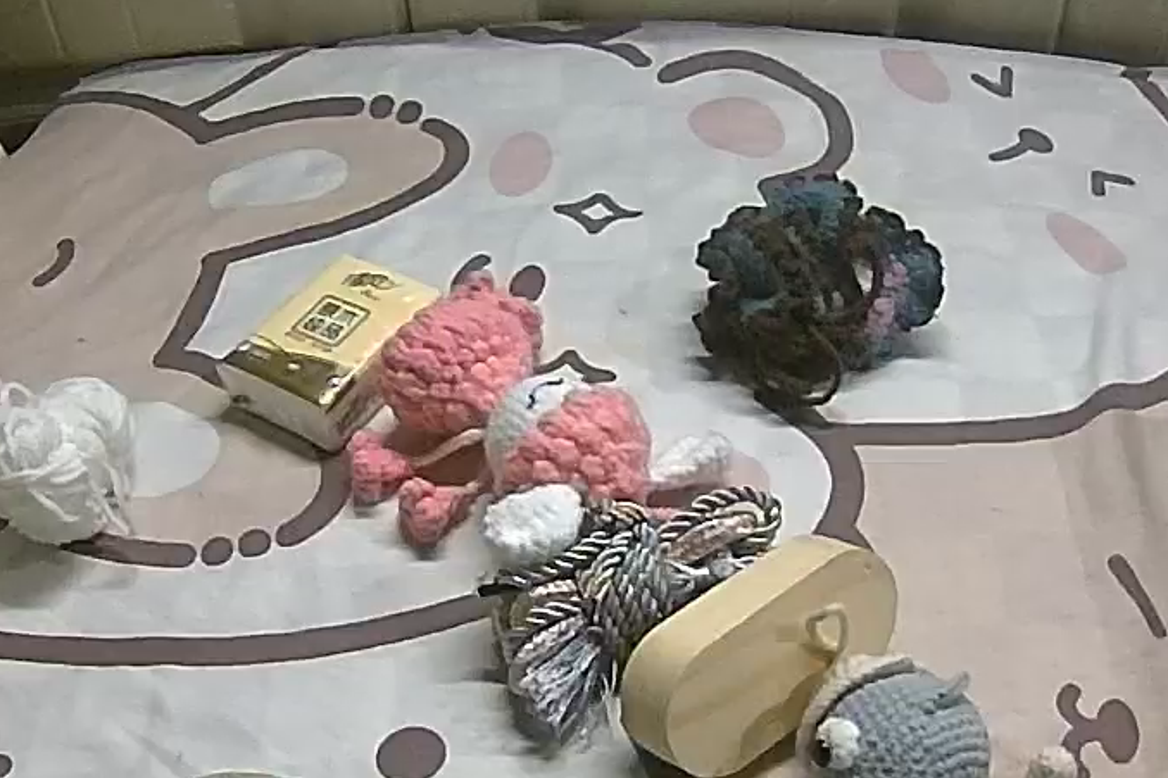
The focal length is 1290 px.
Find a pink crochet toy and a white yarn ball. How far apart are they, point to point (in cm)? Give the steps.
Pink crochet toy: at (470, 344), depth ≈ 44.2 cm
White yarn ball: at (59, 459), depth ≈ 42.0 cm
Offset across the image ≈ 14.5 cm
Depth offset = 44.2 - 42.0 = 2.2 cm
Distance = √(offset across the image² + depth offset²) = √(14.5² + 2.2²) = 14.7 cm
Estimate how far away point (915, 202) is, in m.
0.553
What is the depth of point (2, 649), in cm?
43.1
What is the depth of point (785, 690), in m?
0.374
